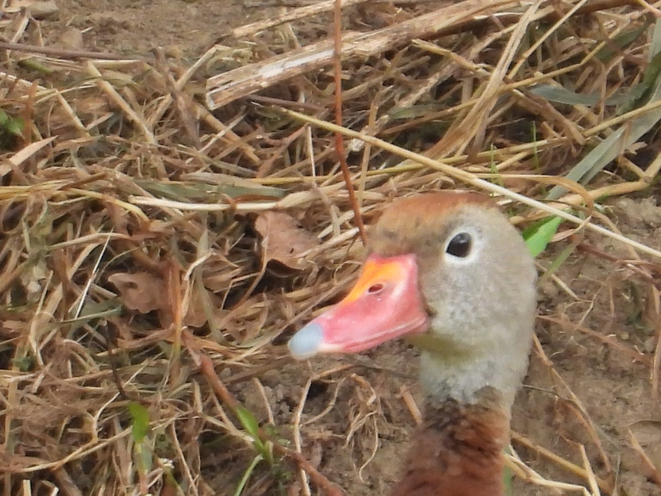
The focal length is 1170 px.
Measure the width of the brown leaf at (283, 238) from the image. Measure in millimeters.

24

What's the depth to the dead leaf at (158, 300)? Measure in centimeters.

42.2

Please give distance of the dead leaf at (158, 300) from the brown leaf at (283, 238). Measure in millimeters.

53

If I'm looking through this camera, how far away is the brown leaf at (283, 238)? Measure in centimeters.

43.9

